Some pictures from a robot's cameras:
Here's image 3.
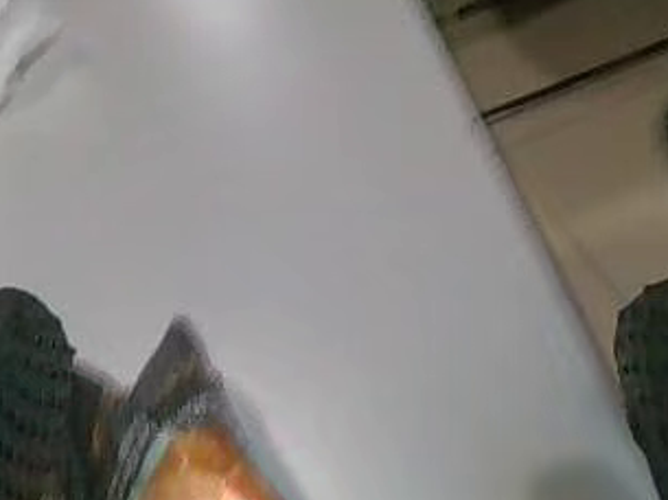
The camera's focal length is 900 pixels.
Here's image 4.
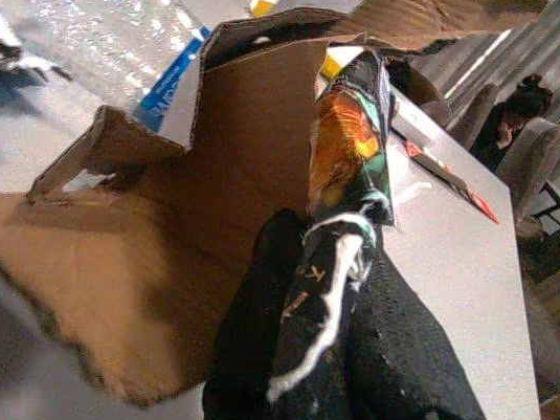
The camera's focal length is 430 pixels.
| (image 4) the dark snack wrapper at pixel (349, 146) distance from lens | 0.070 m |
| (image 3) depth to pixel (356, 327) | 0.182 m |
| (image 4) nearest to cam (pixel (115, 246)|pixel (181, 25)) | Pixel (115, 246) |
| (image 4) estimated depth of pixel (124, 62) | 0.194 m |
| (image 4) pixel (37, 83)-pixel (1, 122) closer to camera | Pixel (1, 122) |
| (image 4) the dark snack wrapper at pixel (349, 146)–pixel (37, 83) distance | 0.151 m |
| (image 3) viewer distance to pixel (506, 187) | 0.201 m |
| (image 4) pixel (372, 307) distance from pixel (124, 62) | 0.178 m |
